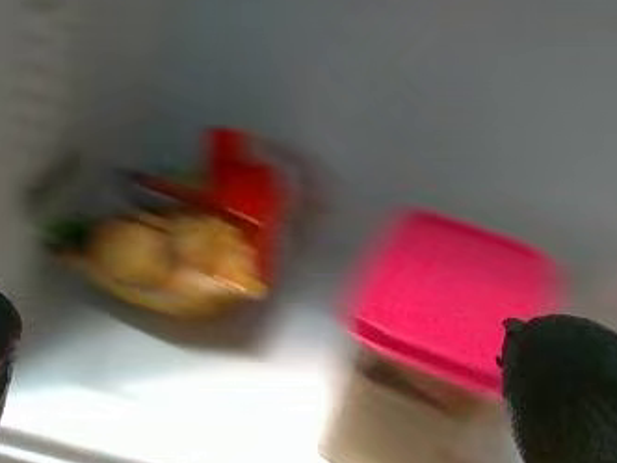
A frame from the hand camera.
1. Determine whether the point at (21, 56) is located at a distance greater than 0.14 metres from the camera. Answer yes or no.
Yes.
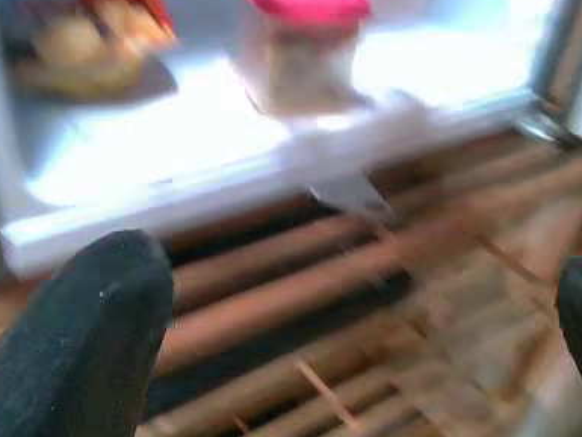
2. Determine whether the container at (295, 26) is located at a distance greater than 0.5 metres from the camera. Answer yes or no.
No.
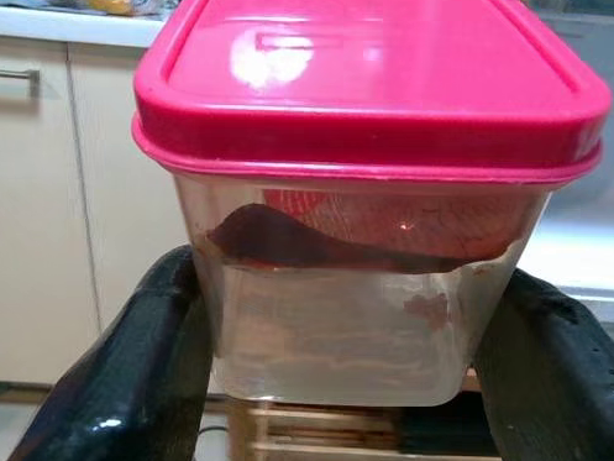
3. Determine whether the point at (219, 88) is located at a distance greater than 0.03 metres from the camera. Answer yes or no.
Yes.
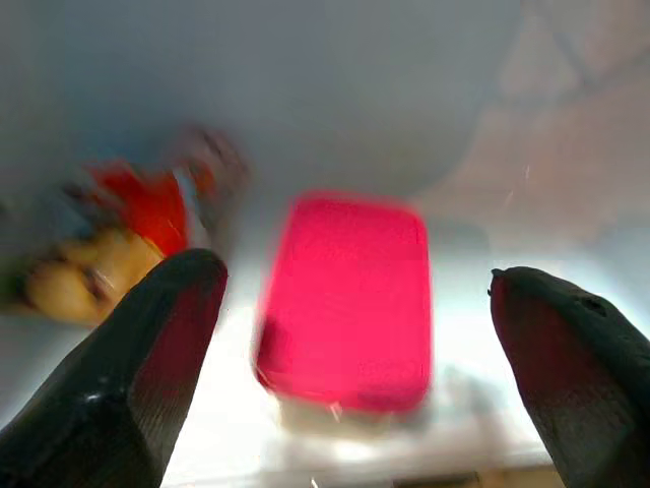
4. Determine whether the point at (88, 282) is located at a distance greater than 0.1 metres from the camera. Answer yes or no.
Yes.
